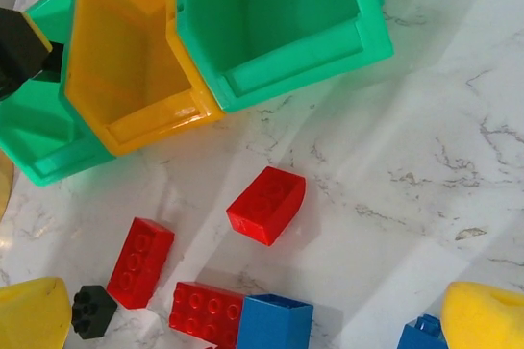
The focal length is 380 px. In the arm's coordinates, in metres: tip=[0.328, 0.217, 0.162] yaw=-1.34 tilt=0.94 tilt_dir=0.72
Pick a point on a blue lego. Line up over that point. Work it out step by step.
Blue lego: at (276, 323)
Where the gripper would land: (399, 298)
Gap right in the image ≈ -0.061 m
Gap up in the image ≈ -0.013 m
Image right, in the arm's axes = (cos(yaw), sin(yaw)) = (cos(-1.34), sin(-1.34)) = (0.229, -0.973)
Image up, in the arm's axes = (-sin(yaw), cos(yaw)) = (0.973, 0.229)
Move = gap right × image right + gap up × image up = -0.061 × (0.229, -0.973) + (-0.013) × (0.973, 0.229) = (-0.027, 0.056) m
Goal = tip + move = (0.328, 0.217) + (-0.027, 0.056) = (0.301, 0.273) m
Length of the move = √((-0.027)² + 0.056²) = 0.062 m
Lined up before the move (within 0.02 m)? 0.062 ≥ 0.02, so no
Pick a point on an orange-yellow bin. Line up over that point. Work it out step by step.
Orange-yellow bin: at (129, 86)
Where the gripper would land: (399, 298)
Gap right in the image ≈ -0.214 m
Gap up in the image ≈ 0.185 m
Image right, in the arm's axes = (cos(yaw), sin(yaw)) = (cos(-1.34), sin(-1.34)) = (0.229, -0.973)
Image up, in the arm's axes = (-sin(yaw), cos(yaw)) = (0.973, 0.229)
Move = gap right × image right + gap up × image up = -0.214 × (0.229, -0.973) + 0.185 × (0.973, 0.229) = (0.131, 0.251) m
Goal = tip + move = (0.328, 0.217) + (0.131, 0.251) = (0.459, 0.468) m
Length of the move = √(0.131² + 0.251²) = 0.283 m
Lined up before the move (within 0.02 m)? 0.283 ≥ 0.02, so no
